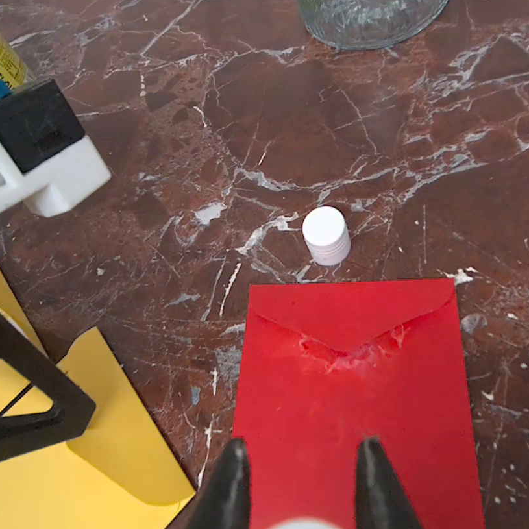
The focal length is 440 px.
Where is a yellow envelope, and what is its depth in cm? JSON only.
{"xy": [52, 519], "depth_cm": 20.8}
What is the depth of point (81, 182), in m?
0.184
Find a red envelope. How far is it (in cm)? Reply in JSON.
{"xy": [350, 359], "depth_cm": 21.3}
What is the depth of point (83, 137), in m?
0.183
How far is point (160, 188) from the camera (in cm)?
31.1
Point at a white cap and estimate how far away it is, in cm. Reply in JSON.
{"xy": [324, 230], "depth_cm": 23.6}
